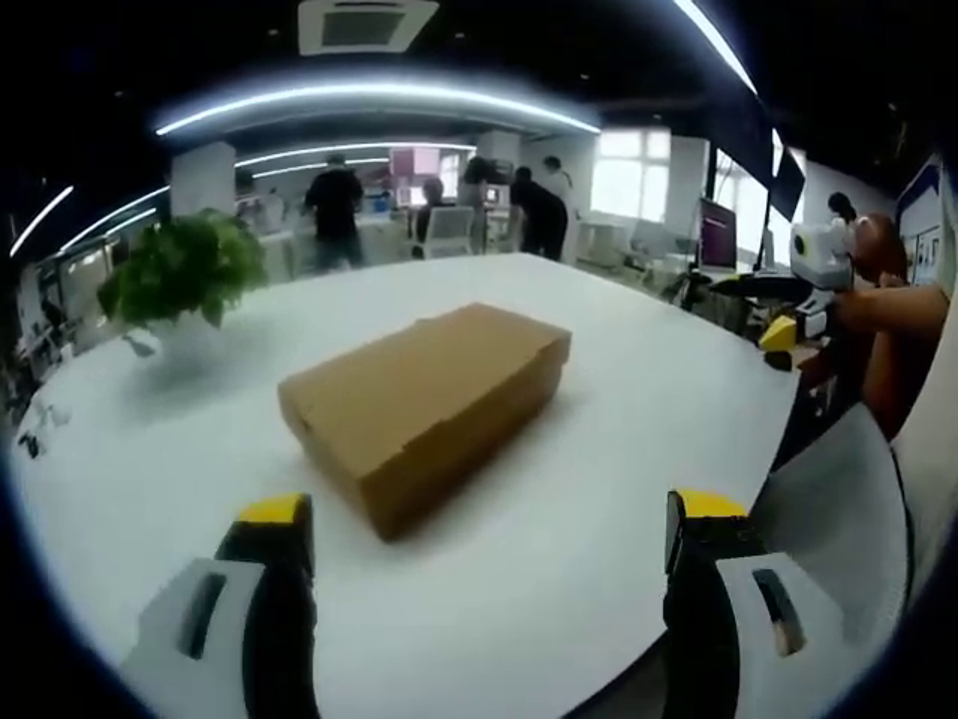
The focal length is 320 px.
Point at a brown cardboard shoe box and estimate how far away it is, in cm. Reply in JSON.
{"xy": [397, 418], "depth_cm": 22.7}
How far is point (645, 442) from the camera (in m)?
0.336
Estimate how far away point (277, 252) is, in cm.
235.8
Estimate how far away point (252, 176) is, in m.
3.652
